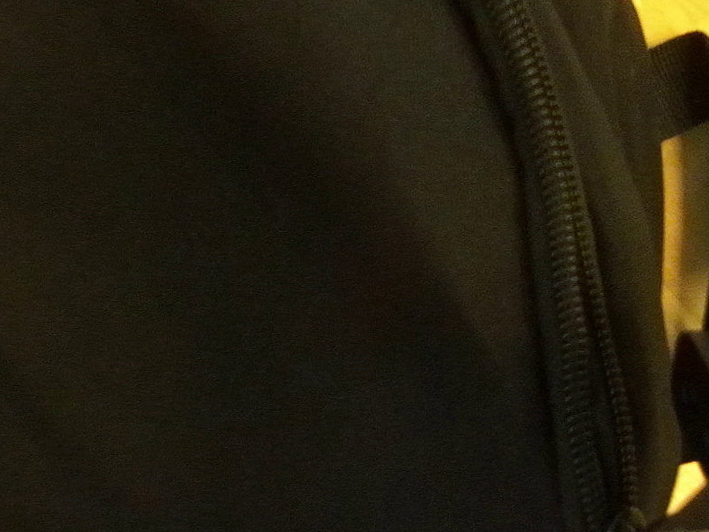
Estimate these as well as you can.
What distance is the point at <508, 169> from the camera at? Depth: 17.6 centimeters.
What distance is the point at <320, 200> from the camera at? Depth: 19.1 centimeters.
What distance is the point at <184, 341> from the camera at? Depth: 20.1 centimeters.
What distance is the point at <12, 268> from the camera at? Depth: 21.0 centimeters.
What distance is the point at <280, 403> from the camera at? Depth: 19.5 centimeters.
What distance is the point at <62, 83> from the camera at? Depth: 21.0 centimeters.
